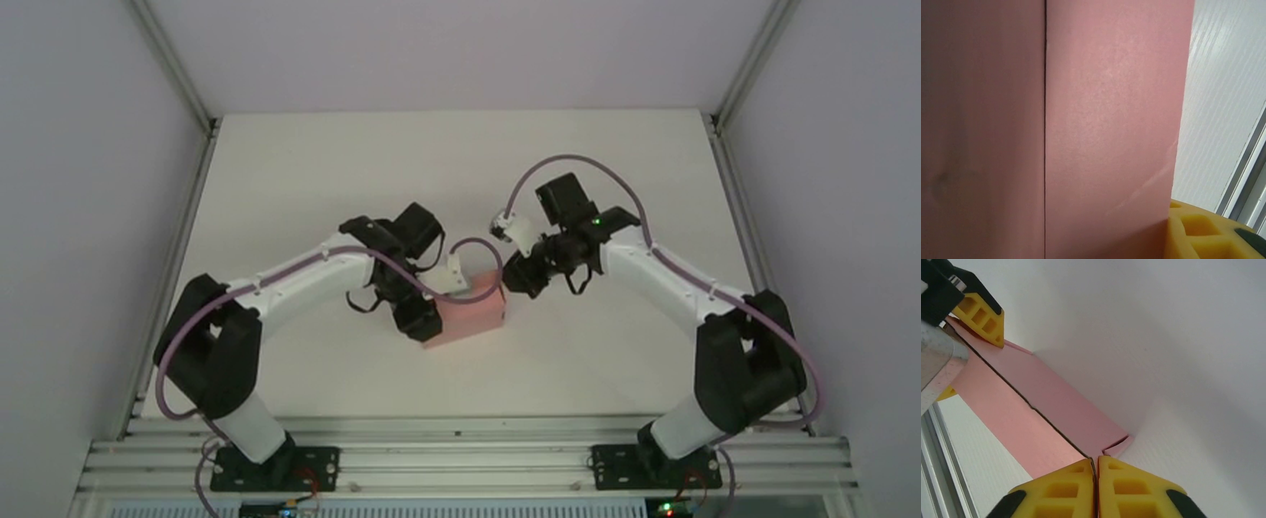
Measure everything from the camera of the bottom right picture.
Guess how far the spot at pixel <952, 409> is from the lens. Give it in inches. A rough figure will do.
It's 11 in away.
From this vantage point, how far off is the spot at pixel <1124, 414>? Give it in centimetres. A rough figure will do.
The camera is 21 cm from the spot at pixel <1124, 414>.
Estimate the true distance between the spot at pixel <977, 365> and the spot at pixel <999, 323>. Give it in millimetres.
Around 55 mm.
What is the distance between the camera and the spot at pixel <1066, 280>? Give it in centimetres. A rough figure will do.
25 cm, roughly.
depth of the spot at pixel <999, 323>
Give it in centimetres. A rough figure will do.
Looks like 16 cm.
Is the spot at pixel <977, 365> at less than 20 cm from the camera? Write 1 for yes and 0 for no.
1
